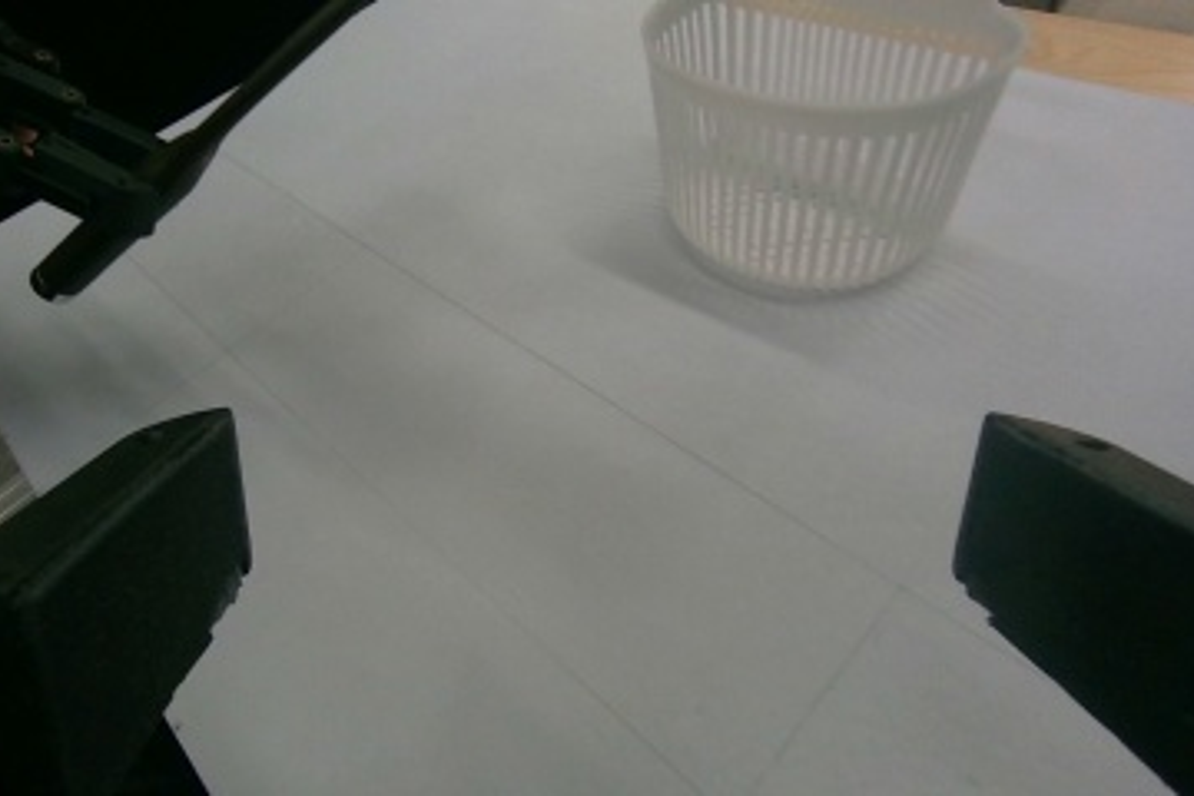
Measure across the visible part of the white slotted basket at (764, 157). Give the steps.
Physical span ~ 11.6 cm
Edges: (661, 147), (973, 147)
Apparent span = 973 - 661 = 312 px
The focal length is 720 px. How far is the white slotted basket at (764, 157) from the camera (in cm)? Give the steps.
Distance = focal length * physical span / apparent span = 720 * 11.6 / 312 = 26.8 cm
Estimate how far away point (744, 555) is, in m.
0.251
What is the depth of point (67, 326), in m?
0.404
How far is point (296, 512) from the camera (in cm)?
29.8
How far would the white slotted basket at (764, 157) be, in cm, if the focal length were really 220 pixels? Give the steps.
Distance = focal length * physical span / apparent span = 220 * 11.6 / 312 = 8.2 cm
